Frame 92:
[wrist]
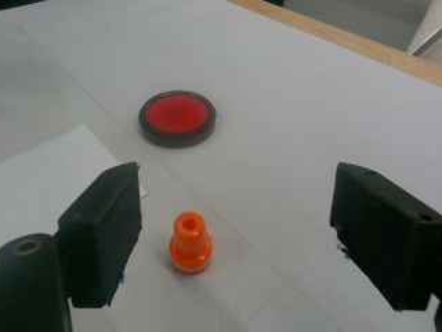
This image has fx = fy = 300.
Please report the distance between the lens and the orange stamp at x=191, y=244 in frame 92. Its depth is about 0.164 m.
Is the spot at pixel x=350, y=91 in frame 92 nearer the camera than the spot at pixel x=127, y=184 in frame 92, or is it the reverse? I'd say the spot at pixel x=127, y=184 in frame 92.
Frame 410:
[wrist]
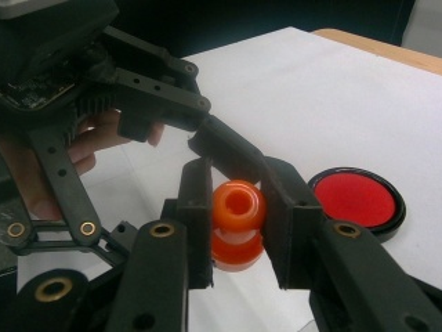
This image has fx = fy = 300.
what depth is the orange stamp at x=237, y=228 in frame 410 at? Approximately 0.092 m.
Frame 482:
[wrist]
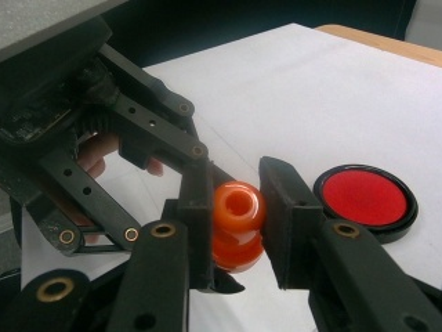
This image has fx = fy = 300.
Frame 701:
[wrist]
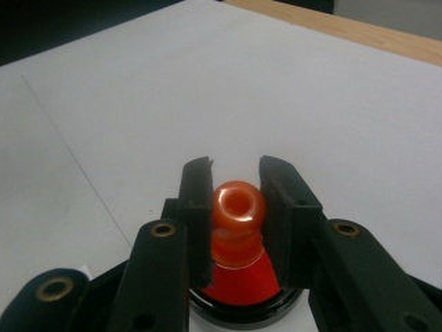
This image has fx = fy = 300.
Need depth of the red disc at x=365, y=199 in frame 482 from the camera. It's roughly 0.219 m from the lens.
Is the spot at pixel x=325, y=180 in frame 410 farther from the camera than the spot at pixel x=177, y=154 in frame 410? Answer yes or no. No.
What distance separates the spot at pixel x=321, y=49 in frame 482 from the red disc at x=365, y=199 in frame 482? Roughly 0.325 m in a straight line.
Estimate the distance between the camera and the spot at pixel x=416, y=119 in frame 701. Its depth is about 0.227 m.
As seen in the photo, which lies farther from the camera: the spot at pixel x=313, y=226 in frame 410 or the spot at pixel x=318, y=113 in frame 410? The spot at pixel x=318, y=113 in frame 410 is the more distant one.
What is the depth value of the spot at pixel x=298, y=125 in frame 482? The spot at pixel x=298, y=125 in frame 482 sits about 0.320 m away.
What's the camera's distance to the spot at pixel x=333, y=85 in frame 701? It's roughly 0.269 m from the lens.
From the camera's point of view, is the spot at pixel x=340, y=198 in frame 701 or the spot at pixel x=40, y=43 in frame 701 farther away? Looks like the spot at pixel x=40, y=43 in frame 701.
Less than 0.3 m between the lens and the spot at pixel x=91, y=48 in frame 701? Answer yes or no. No.
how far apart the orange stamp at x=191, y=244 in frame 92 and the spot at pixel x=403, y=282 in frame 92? I get 0.110 m.
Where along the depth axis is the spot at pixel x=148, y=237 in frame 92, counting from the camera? That's 0.198 m.
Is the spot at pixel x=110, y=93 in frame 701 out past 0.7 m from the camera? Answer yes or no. No.
